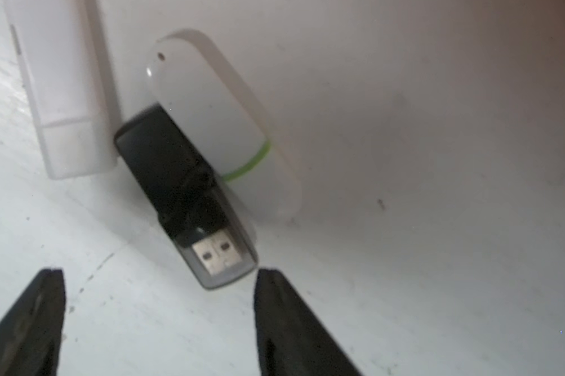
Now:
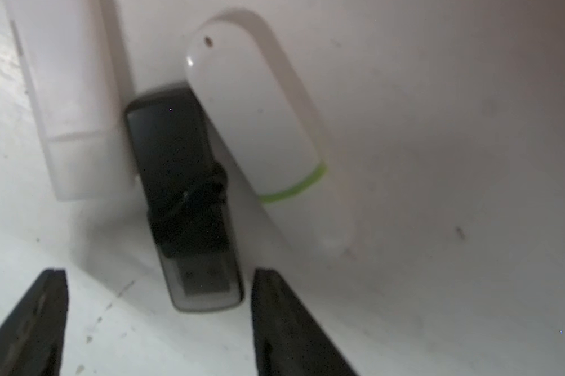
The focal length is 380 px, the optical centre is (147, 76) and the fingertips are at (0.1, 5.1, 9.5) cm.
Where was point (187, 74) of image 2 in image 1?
[148, 83]
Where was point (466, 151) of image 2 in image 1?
[381, 133]
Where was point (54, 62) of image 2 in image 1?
[47, 60]
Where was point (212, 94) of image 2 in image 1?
[170, 98]
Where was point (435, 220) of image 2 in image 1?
[363, 188]
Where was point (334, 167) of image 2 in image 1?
[281, 146]
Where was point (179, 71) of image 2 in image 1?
[144, 80]
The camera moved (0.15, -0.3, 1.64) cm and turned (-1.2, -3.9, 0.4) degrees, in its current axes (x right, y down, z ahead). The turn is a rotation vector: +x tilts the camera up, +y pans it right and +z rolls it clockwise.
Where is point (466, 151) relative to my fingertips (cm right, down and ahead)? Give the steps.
In image 1: (381, 133)
Lens distortion: small
Without the rotation = (381, 133) rotated by (1.2, 3.9, -0.4) degrees = (418, 126)
Disparity in x = 418 - 466 = -48 px
Pixels from centre = 418 - 147 = 271 px
Depth = (focal length * move right - pixels from centre * move ahead) / disparity = (380 * 0.15 - 271 * 1.64) / (-48) = (57 - 444.44) / (-48) = -387.44 / (-48) = 8.1 cm
Right of the camera = (x - centre x) * depth / focal length = (466 - 147) * 8.1 / 380 = 6.8 cm
Down from the camera = (y - centre y) * depth / focal length = (151 - 76) * 8.1 / 380 = 1.6 cm
From the fingertips = (right, down, depth) - fingertips = (6.8, 1.6, 8.1) - (0.1, 5.1, 9.5) = (6.7, -3.5, -1.4) cm
Between the fingers? no
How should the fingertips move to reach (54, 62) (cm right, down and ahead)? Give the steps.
In image 1: (47, 60)
Lens distortion: small
Without the rotation = (47, 60) rotated by (1.2, 3.9, -0.4) degrees = (74, 53)
Disparity in x = 74 - 54 = 20 px
Pixels from centre = 74 - 147 = -73 px
Depth = (focal length * move right - pixels from centre * move ahead) / disparity = (380 * 0.15 - (-73) * 1.64) / 20 = (57 - (-119.72)) / 20 = 176.72 / 20 = 8.8 cm
Right of the camera = (x - centre x) * depth / focal length = (54 - 147) * 8.8 / 380 = -2.2 cm
Down from the camera = (y - centre y) * depth / focal length = (62 - 76) * 8.8 / 380 = -0.3 cm
From the fingertips = (right, down, depth) - fingertips = (-2.2, -0.3, 8.8) - (0.1, 5.1, 9.5) = (-2.3, -5.4, -0.7) cm
Between the fingers? no
